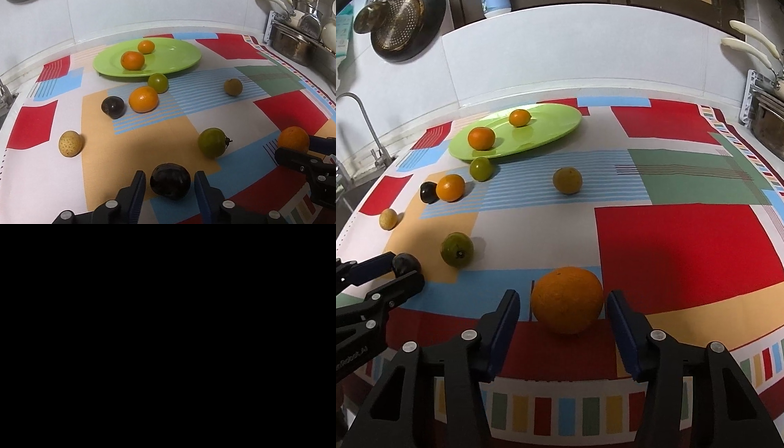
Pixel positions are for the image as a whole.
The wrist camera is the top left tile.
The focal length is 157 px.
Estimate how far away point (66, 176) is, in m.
0.128
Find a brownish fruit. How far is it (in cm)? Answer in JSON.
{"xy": [233, 87], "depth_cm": 20.2}
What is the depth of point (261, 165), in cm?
14.0
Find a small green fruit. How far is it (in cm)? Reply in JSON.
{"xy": [158, 82], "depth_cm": 20.0}
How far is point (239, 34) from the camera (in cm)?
45.1
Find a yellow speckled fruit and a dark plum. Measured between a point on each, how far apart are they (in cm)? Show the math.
Yellow speckled fruit: pixel (70, 143), depth ≈ 13.3 cm
Dark plum: pixel (170, 187), depth ≈ 10.6 cm
Offset across the image ≈ 10.3 cm
Depth offset = 13.3 - 10.6 = 2.7 cm
Total distance = √(offset across the image² + depth offset²) = √(10.3² + 2.7²) = 10.6 cm
